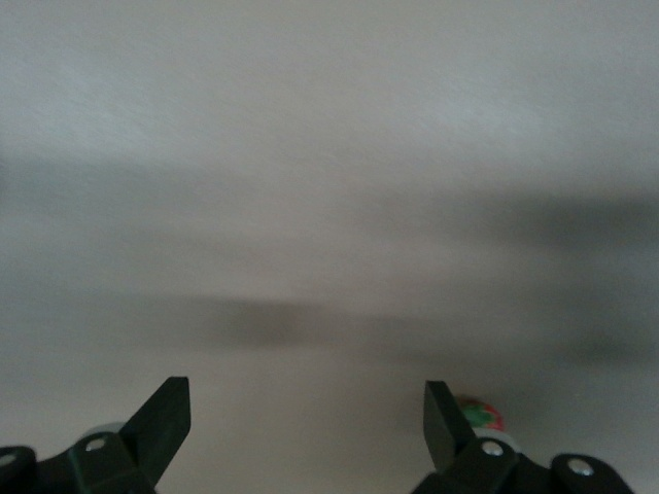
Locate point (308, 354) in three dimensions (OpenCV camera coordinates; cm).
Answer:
(-1.6, 6.7, 26.0)

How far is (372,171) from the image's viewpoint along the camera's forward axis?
0.775 feet

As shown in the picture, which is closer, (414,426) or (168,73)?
(168,73)

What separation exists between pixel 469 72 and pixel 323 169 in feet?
0.326

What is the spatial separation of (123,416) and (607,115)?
0.359 meters

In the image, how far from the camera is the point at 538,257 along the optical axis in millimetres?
253

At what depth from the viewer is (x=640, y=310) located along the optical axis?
0.265 meters

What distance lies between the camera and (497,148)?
0.237 meters

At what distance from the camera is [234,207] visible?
9.32 inches

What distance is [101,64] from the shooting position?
0.711 feet

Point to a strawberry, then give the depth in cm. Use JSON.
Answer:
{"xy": [479, 413], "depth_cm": 25.2}

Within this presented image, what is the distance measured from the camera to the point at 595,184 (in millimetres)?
245

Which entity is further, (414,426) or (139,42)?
(414,426)

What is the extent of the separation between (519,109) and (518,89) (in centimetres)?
1.2

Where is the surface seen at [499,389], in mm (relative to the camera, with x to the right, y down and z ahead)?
(115, 95, 273)

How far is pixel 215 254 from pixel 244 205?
0.035 meters

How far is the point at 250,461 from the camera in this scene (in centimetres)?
27.5
